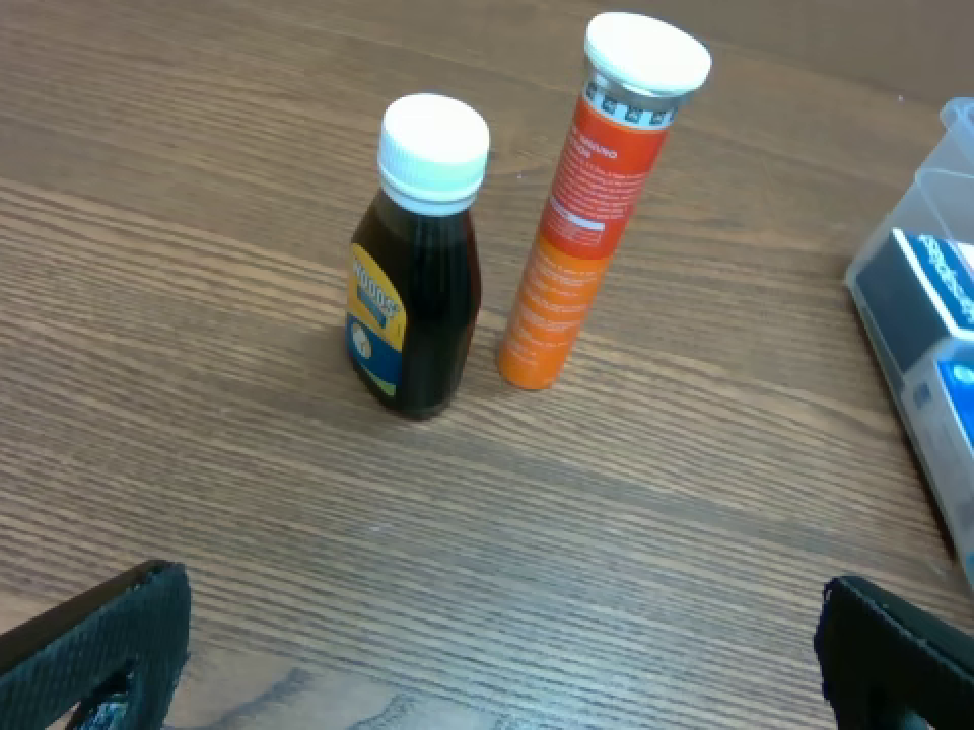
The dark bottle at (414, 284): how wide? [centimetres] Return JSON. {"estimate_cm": 4.0}
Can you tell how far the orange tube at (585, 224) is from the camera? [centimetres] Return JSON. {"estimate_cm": 20.5}
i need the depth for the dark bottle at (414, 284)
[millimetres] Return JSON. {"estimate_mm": 201}
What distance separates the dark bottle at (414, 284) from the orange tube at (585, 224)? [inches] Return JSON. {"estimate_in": 2.2}
